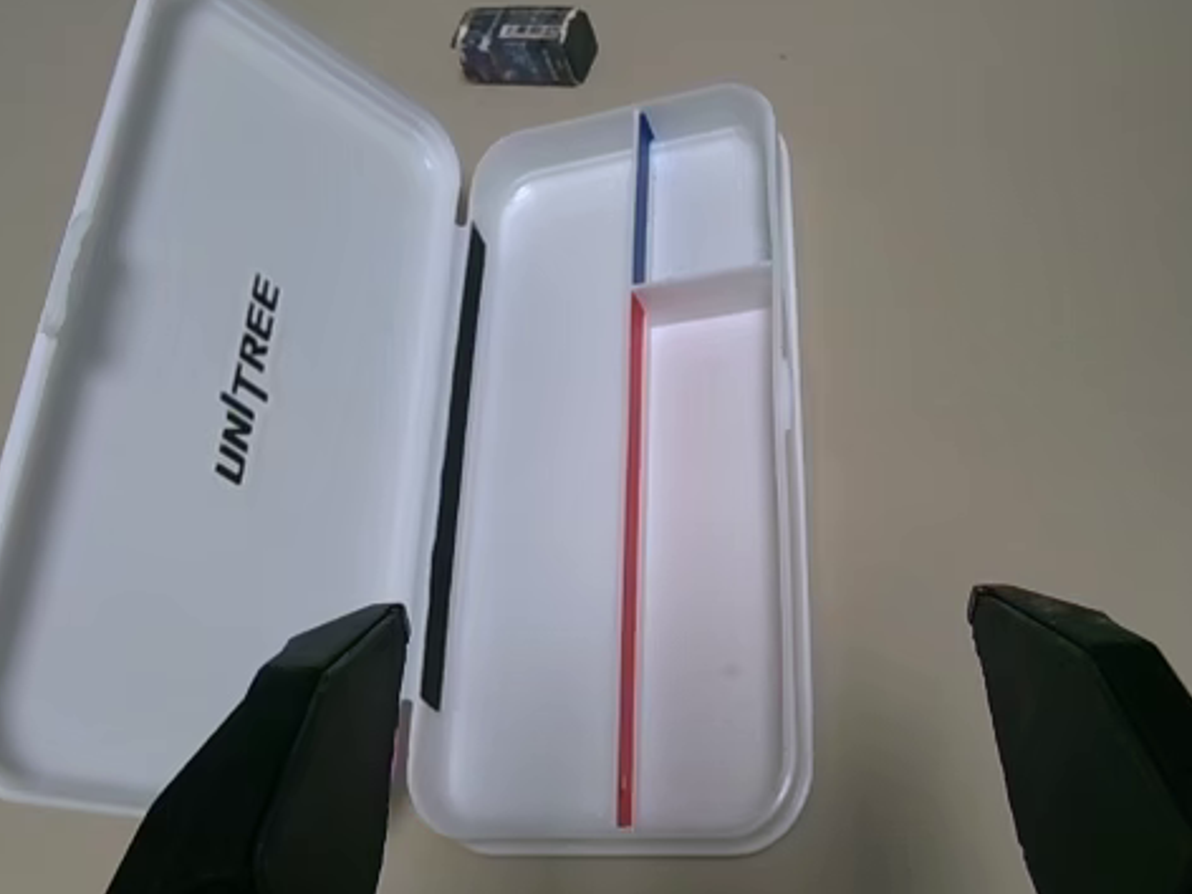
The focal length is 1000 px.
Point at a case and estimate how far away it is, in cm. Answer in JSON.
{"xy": [316, 395], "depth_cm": 22.6}
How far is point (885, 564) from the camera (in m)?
0.22
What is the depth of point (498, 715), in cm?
22.5
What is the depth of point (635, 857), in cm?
20.7
